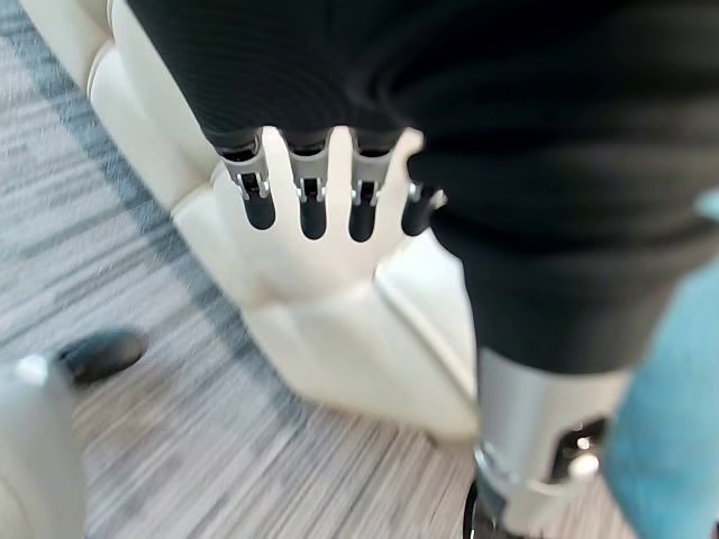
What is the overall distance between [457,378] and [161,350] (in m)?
0.469

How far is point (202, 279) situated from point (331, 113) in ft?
1.983

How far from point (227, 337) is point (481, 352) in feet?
2.070

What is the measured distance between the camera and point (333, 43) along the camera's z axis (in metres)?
0.059

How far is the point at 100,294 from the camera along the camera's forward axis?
53.0 centimetres

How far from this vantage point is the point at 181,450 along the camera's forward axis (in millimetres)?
564

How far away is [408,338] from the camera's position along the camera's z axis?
371 mm

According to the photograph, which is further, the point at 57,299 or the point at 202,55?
the point at 57,299

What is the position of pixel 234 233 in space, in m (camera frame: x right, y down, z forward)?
(-0.165, -0.071, 0.436)

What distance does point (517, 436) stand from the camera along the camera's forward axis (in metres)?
0.068

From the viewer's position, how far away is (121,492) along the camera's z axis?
51.1 centimetres

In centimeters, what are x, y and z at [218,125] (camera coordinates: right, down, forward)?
(-4.2, -4.6, 9.9)

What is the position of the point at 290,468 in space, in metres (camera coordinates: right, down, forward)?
(-0.147, 0.342, 0.674)

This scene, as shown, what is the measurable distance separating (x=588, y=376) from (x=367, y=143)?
0.093 m

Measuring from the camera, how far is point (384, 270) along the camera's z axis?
35.8cm

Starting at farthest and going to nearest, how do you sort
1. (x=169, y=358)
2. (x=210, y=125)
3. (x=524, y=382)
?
1. (x=169, y=358)
2. (x=210, y=125)
3. (x=524, y=382)

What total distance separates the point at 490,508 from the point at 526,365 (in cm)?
5.7

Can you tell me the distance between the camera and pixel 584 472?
0.070 metres

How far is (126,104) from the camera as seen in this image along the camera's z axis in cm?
41.6

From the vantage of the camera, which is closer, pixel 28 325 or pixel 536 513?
pixel 536 513

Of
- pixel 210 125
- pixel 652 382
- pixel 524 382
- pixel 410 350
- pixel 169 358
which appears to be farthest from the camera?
pixel 169 358

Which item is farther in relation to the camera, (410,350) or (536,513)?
(410,350)
